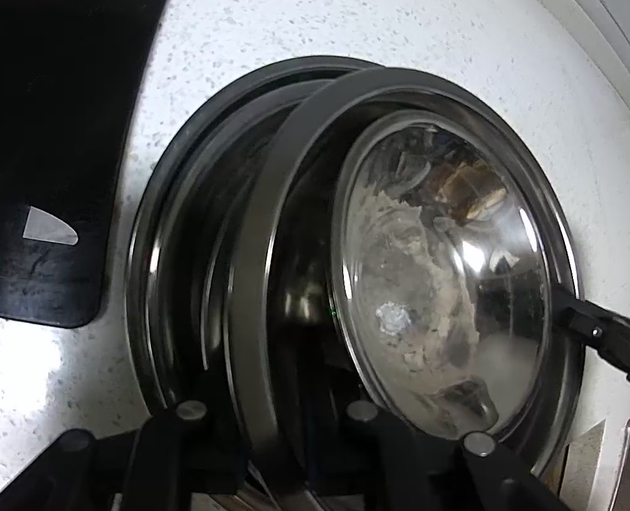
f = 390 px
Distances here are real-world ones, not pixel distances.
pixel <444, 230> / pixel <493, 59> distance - 17 cm
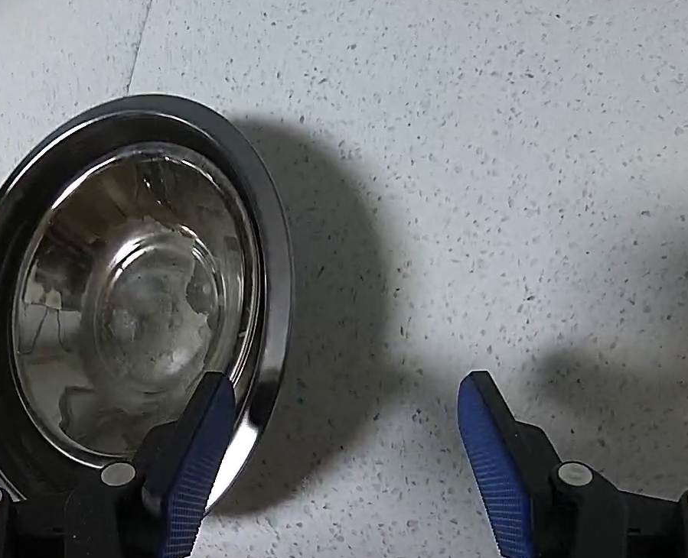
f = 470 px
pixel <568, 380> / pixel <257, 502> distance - 12 cm
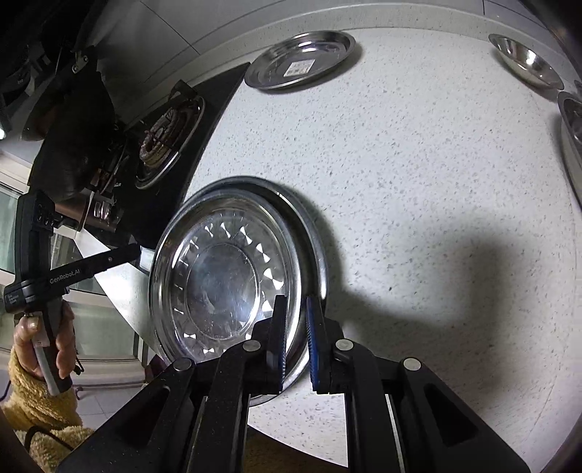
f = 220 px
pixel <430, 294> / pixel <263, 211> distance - 13 cm
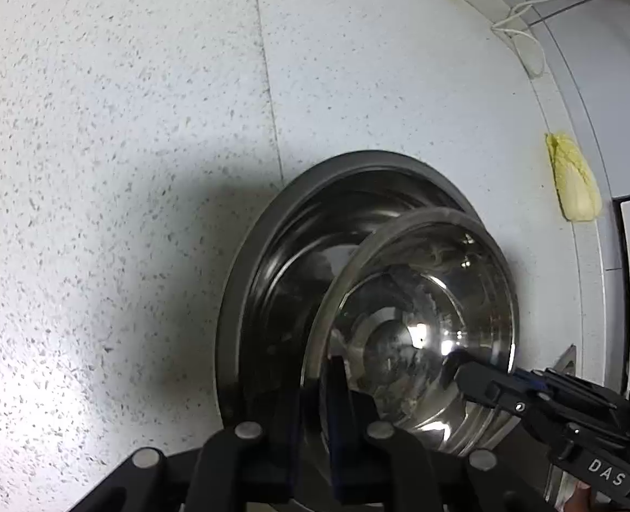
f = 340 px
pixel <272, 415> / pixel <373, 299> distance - 8 cm
